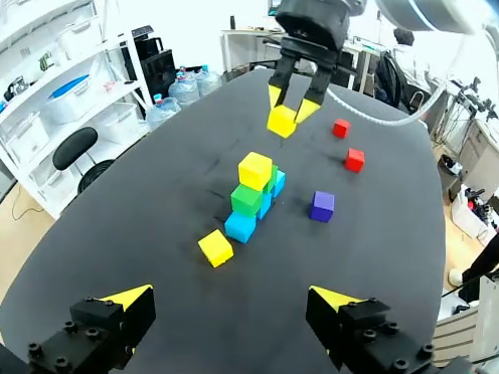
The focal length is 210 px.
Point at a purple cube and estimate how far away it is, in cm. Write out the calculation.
Position in the image: (322, 209)
Opposite edges: (318, 221), (326, 192)
Apparent size = √((326 - 318)² + (221 - 192)²) = 30 px
Actual size ≈ 4.2 cm
Distance from the camera = focal length × actual size / apparent size = 210 × 4.2 / 30 = 29.4 cm
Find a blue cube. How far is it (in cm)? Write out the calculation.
Position in the image: (238, 226)
Opposite edges: (226, 221), (253, 231)
Apparent size = √((253 - 226)² + (231 - 221)²) = 29 px
Actual size ≈ 3.6 cm
Distance from the camera = focal length × actual size / apparent size = 210 × 3.6 / 29 = 26.1 cm
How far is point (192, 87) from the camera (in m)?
1.601
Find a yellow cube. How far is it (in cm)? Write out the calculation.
Position in the image: (216, 247)
Opposite edges: (208, 235), (225, 260)
Apparent size = √((225 - 208)² + (260 - 235)²) = 30 px
Actual size ≈ 3.7 cm
Distance from the camera = focal length × actual size / apparent size = 210 × 3.7 / 30 = 25.9 cm
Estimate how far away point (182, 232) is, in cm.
30.0
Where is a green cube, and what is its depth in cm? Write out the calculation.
Position in the image: (245, 199)
Opposite edges: (240, 213), (250, 189)
Apparent size = √((250 - 240)² + (213 - 189)²) = 26 px
Actual size ≈ 3.2 cm
Distance from the camera = focal length × actual size / apparent size = 210 × 3.2 / 26 = 25.8 cm
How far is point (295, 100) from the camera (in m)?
0.518
